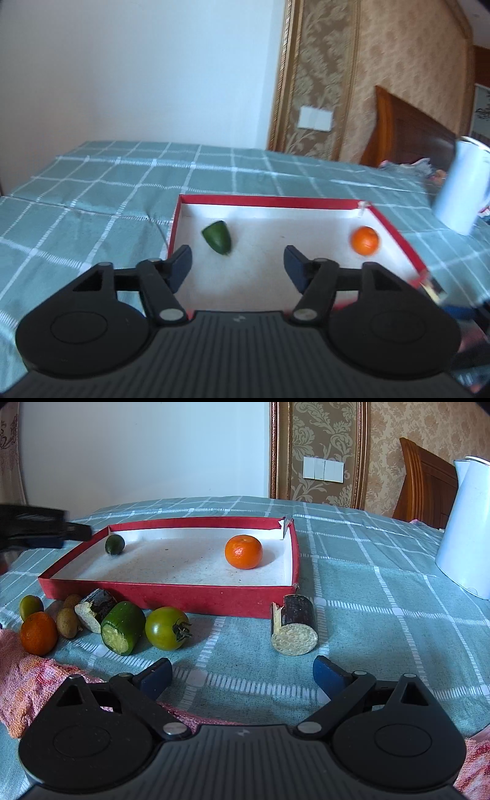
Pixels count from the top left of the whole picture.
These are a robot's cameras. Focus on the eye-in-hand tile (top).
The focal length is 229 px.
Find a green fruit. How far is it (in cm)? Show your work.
Location: (218, 238)
Endpoints: (210, 223), (229, 253)
Size in pixels = √((229 - 210)² + (253 - 223)²) = 36 px
Physical size ≈ 4.1 cm
Distance = focal length × physical size / size in pixels = 229 × 4.1 / 36 = 26.1 cm
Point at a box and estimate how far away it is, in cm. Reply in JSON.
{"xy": [269, 200], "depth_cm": 33.8}
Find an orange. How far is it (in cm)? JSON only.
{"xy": [365, 240], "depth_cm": 27.5}
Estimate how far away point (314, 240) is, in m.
0.306
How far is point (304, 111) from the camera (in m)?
0.865
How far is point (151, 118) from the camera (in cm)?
77.5
